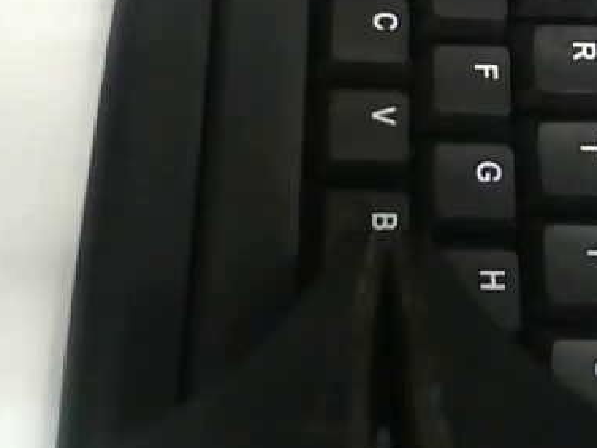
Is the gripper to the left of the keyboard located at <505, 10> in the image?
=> yep
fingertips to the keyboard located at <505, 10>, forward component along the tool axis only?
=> ~45 mm
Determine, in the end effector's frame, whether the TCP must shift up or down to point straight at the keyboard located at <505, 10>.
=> up
